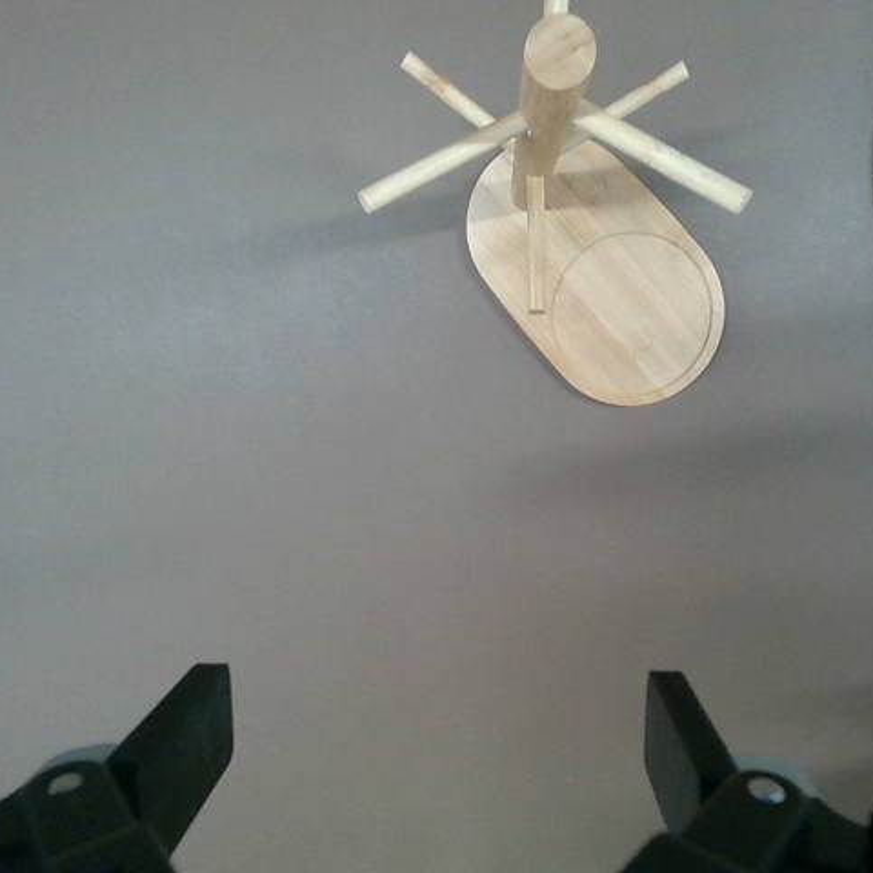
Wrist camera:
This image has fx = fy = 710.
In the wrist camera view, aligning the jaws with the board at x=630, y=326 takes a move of 120 mm to the right and 118 mm up.
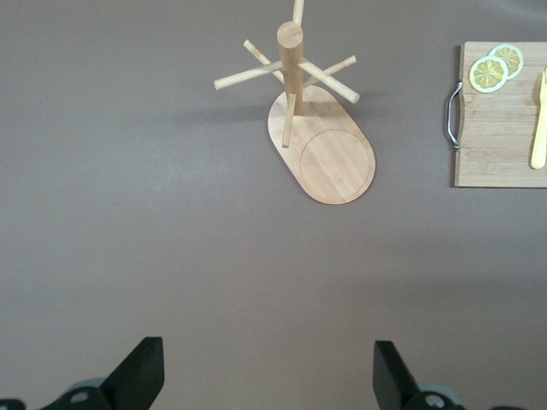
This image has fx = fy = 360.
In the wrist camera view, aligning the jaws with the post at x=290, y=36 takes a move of 9 mm to the right and 222 mm up.
